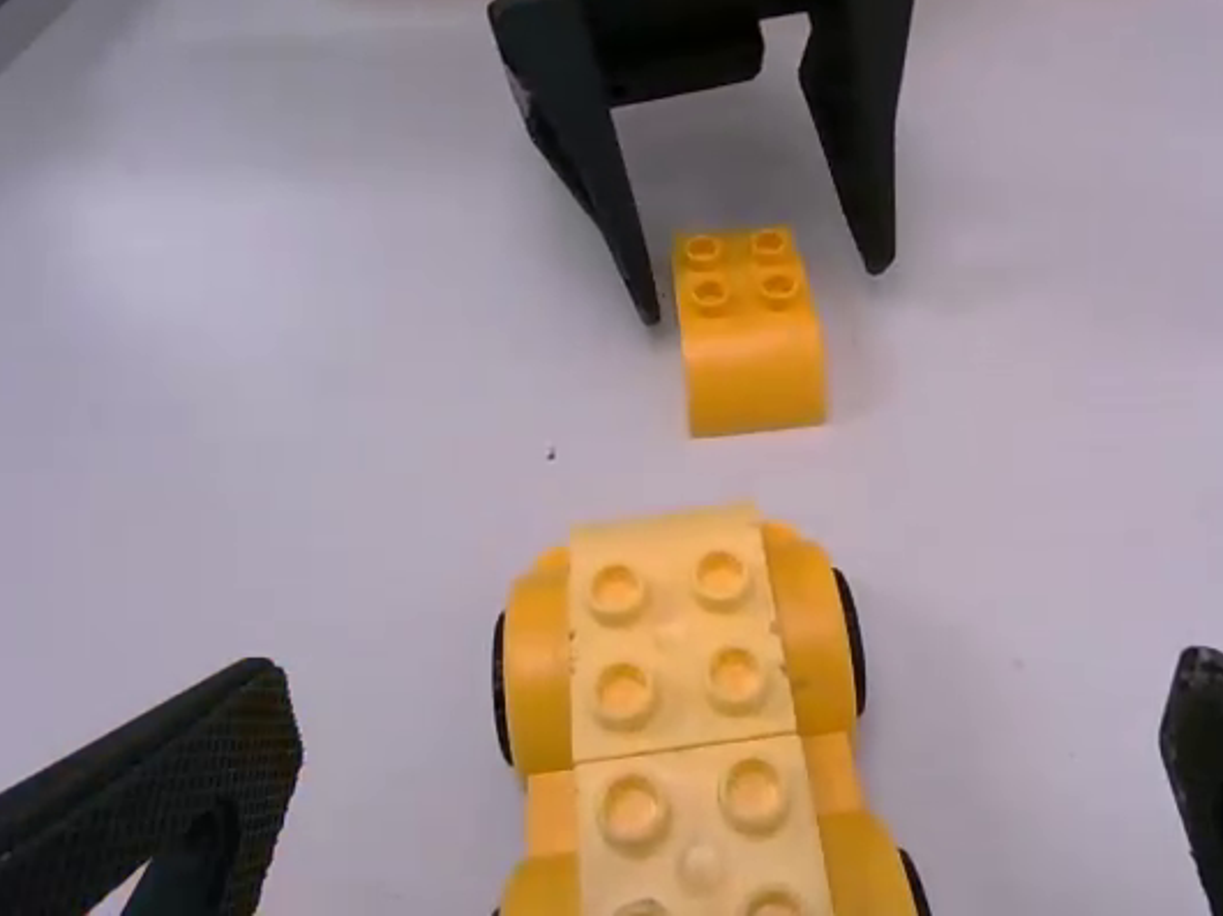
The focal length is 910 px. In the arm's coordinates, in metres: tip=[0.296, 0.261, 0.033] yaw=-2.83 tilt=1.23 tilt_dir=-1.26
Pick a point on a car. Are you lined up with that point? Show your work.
Car: pixel (684, 686)
Where the gripper would land if it went straight down: (728, 814)
Error right in the image ≈ -0.006 m
Error up in the image ≈ 0.018 m
Image right, in the arm's axes = (cos(yaw), sin(yaw)) = (cos(-2.83), sin(-2.83)) = (-0.952, -0.307)
Image up, in the arm's axes = (-sin(yaw), cos(yaw)) = (0.307, -0.952)
Move = error right · image right + error up · image up = -0.006 · (-0.952, -0.307) + 0.018 · (0.307, -0.952) = (0.011, -0.015) m
New position = tip + move = (0.296, 0.261) + (0.011, -0.015) = (0.307, 0.246) m
Distance to move = √(0.011² + (-0.015)²) = 0.019 m
Lined up (within 0.02 m)? 0.019 < 0.02, so yes
